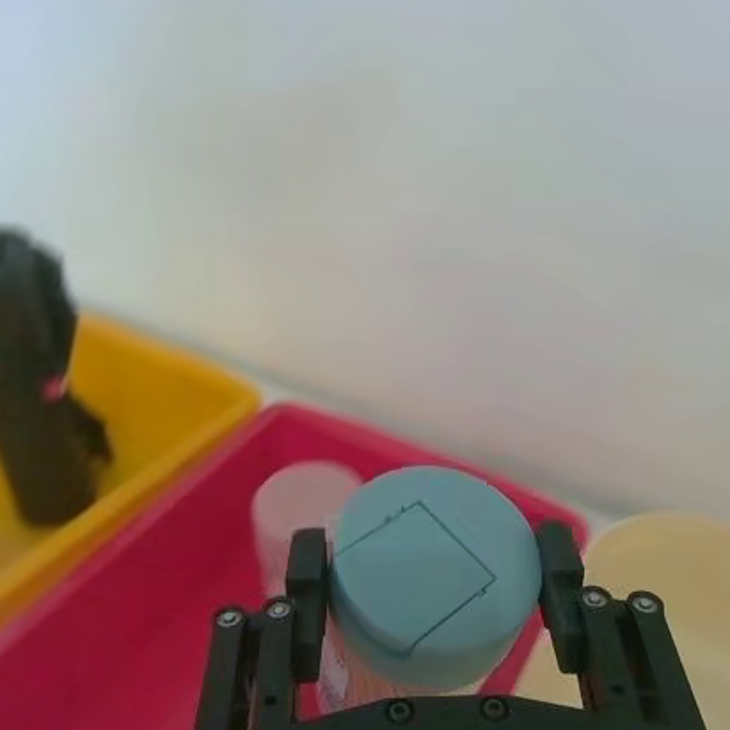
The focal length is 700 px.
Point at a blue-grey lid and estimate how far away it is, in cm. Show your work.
Location: (418, 579)
Edge pixels: (332, 559), (538, 597)
Span in pixels = sqrt((538 - 332)**2 + (597 - 559)**2) = 209 px
Actual span ~ 4.7 cm
Depth = focal length * actual span / span in pixels = 700 * 4.7 / 209 = 15.7 cm
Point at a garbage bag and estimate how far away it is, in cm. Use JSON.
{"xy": [20, 391], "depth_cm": 33.5}
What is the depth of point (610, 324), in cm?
37.6
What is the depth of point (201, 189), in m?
0.464
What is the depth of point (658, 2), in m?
0.289
